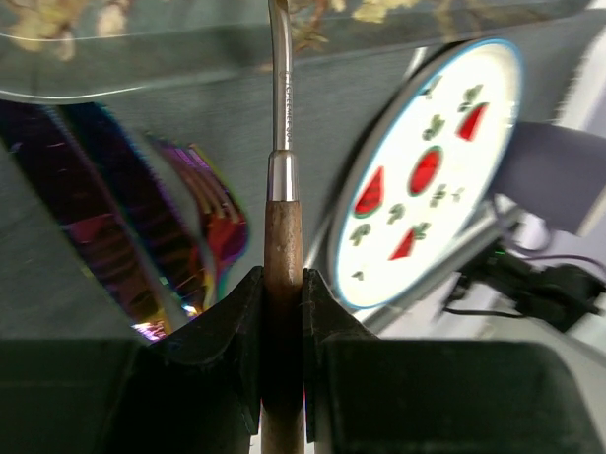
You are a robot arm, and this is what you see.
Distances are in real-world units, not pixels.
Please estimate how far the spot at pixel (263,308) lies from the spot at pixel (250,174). ~71 mm.
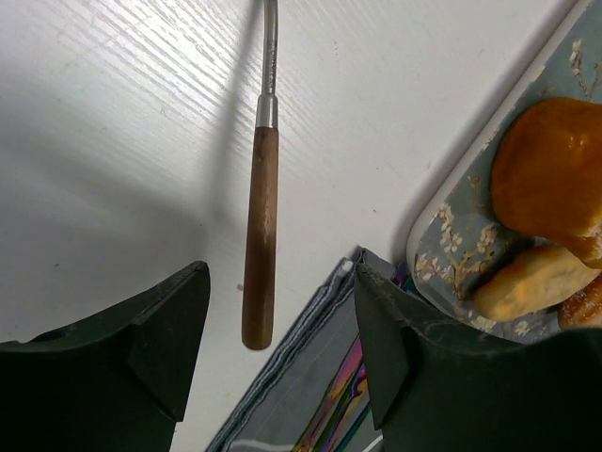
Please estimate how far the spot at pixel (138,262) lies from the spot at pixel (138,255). ~4 mm.
